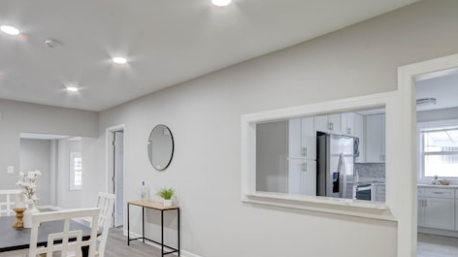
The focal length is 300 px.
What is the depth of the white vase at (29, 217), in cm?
256.2
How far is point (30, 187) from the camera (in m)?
2.633
